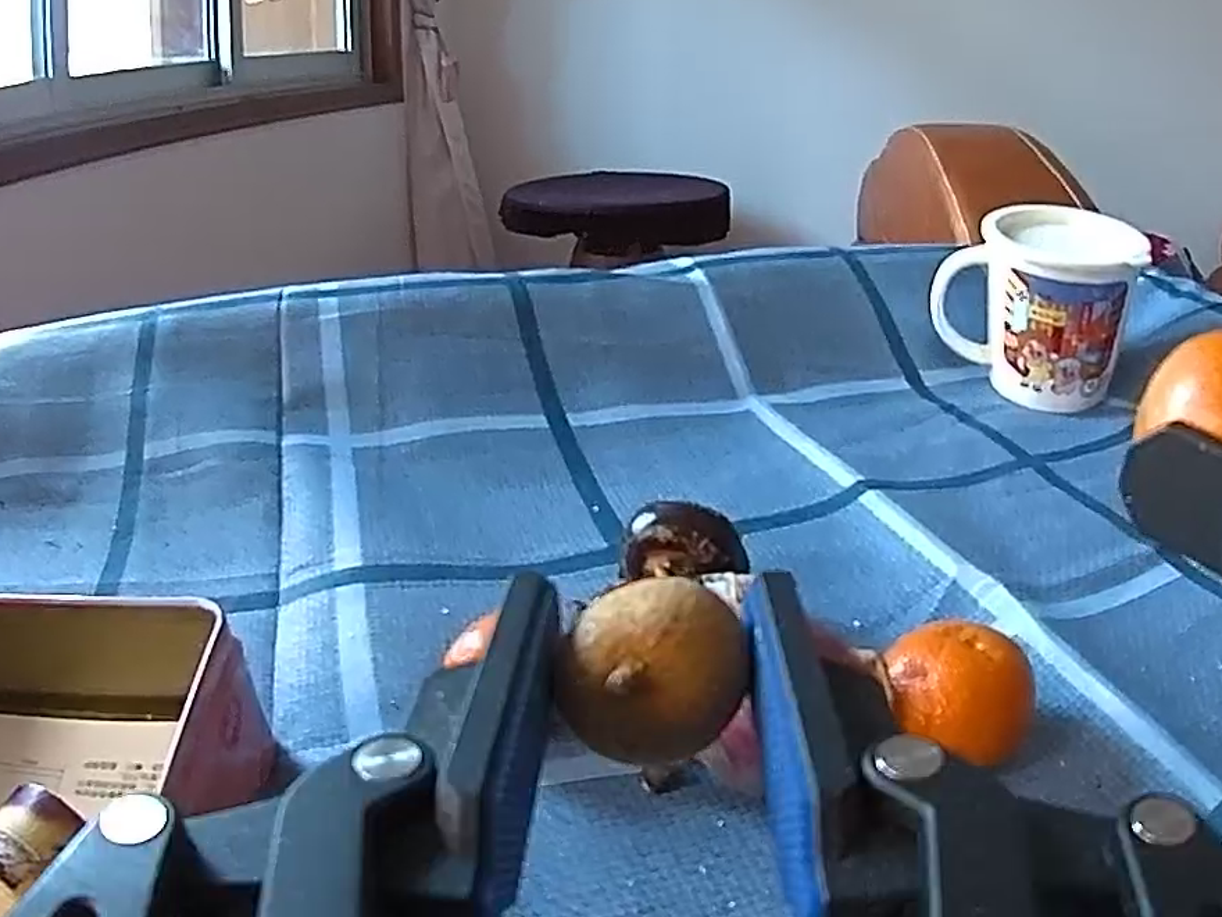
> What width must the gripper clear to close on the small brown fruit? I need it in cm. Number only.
2.5
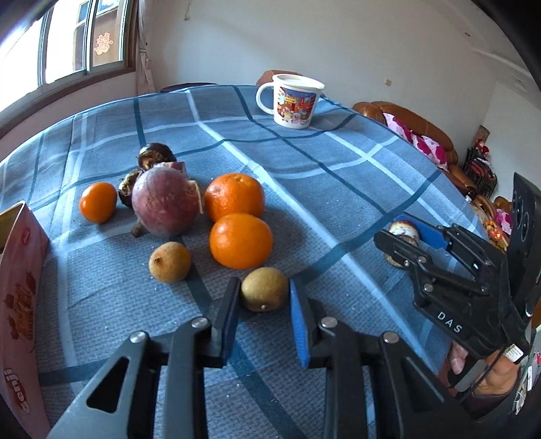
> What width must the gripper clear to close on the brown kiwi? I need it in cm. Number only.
2.6
